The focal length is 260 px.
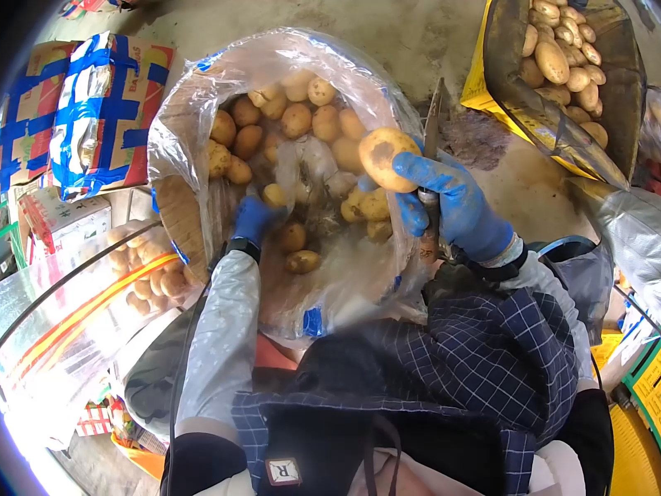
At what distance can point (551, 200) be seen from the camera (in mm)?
484

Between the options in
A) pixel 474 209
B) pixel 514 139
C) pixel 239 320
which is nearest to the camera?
pixel 474 209

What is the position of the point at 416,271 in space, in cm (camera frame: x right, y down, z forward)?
(13.5, 3.7, 38.5)

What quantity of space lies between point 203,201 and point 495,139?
0.622 m

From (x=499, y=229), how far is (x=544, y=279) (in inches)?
3.79

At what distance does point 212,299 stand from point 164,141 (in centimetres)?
26.9

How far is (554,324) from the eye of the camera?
0.193 m

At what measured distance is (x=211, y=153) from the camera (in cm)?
43.8

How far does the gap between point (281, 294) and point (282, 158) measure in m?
0.275

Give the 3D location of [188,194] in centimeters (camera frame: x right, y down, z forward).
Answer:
(-26.9, -10.0, 42.0)

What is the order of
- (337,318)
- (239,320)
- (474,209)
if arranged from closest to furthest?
1. (474,209)
2. (239,320)
3. (337,318)

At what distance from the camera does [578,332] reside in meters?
0.178

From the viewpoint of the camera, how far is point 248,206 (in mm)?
474

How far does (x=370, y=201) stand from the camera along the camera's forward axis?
462 millimetres

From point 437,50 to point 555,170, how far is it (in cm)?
41.9

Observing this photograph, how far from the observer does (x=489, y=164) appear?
1.582 ft

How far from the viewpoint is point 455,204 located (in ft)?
0.680

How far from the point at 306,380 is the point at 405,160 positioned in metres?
0.350

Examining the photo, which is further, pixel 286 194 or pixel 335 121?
pixel 286 194

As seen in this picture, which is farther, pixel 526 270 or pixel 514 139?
pixel 514 139

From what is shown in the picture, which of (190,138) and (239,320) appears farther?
(190,138)

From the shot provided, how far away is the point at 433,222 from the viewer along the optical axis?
25.6 cm

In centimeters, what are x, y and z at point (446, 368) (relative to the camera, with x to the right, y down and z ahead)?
(10.2, 10.8, 19.2)
